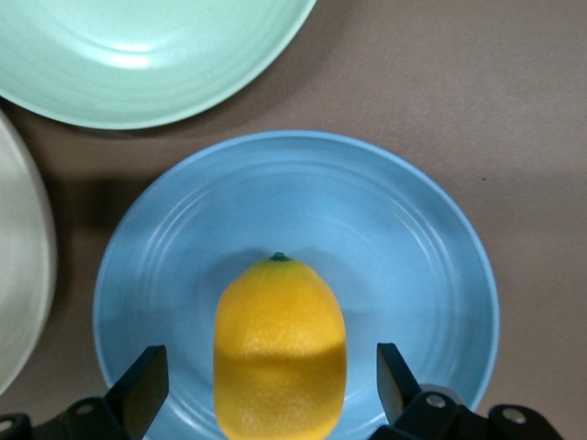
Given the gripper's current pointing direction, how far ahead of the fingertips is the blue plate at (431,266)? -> 0.7 inches.
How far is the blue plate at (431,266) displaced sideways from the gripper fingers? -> Right: 3.1 inches.
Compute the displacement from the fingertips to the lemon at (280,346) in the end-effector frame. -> Right: 0.2 inches / up: 0.5 inches / back: 0.9 inches.
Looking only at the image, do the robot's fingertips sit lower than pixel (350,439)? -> No.
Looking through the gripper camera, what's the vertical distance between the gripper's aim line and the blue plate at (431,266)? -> Up: 1.4 inches.
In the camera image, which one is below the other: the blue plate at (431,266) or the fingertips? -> The fingertips.
